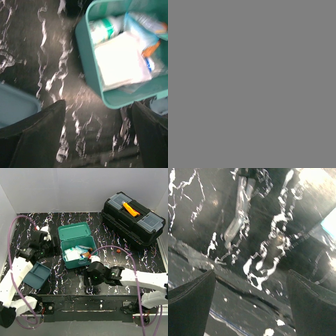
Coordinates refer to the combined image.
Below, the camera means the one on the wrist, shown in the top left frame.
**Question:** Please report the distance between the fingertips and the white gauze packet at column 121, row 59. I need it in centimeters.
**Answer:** About 15.7 centimeters

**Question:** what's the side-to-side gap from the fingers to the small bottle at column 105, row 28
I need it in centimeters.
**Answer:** Right by 1.2 centimeters

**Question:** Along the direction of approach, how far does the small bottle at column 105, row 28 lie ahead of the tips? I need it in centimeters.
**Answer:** About 18.5 centimeters

